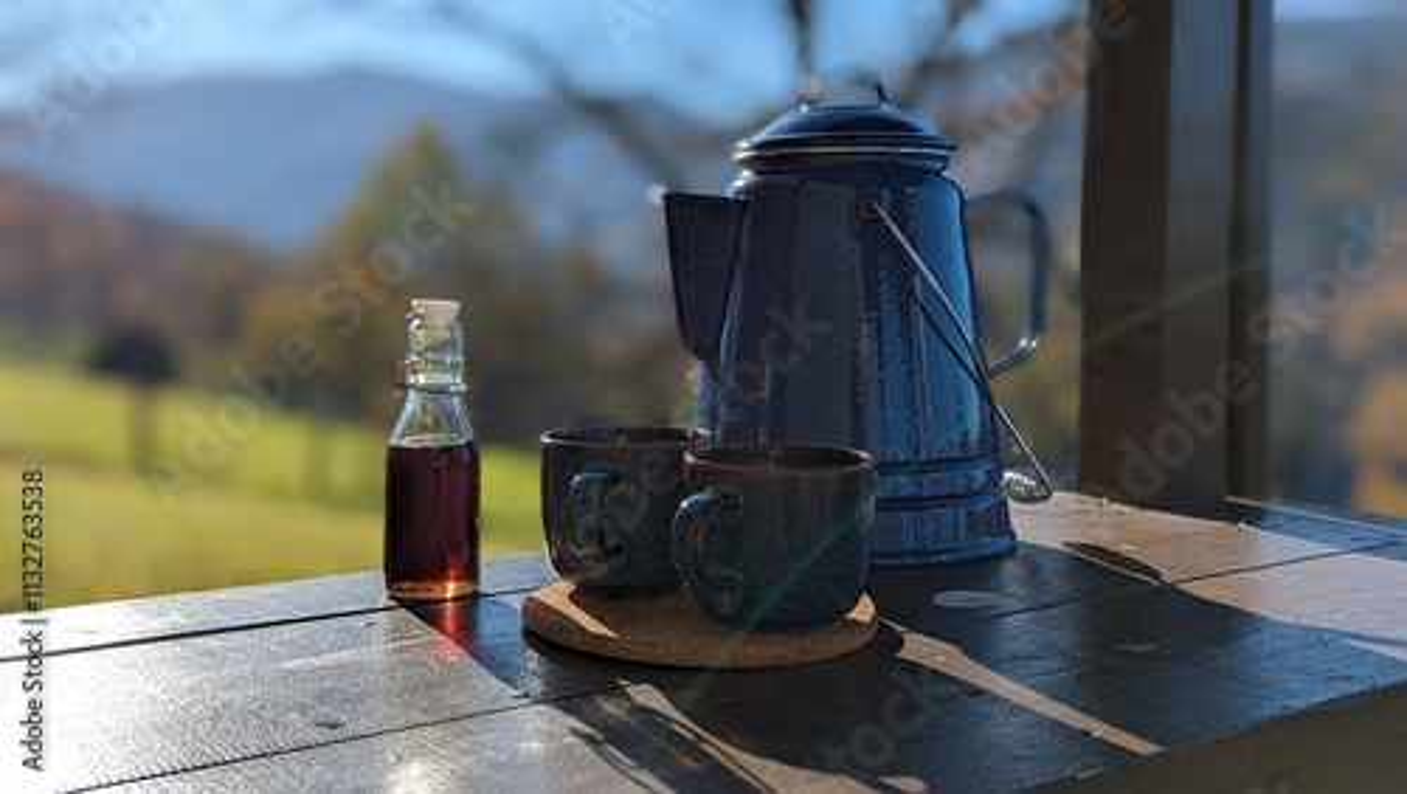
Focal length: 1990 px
**How far does the camera sit from the metal wire handle at pixel (x=980, y=378)? Round it.**
103 cm

**the glass bottle, width
Round it.**
4 cm

**Does the blue enamel coffee pot measure wider than 10 cm across?**
yes

**How wide is the coffee pot spout, so I know how far to open the claw? Round it.**
3 cm

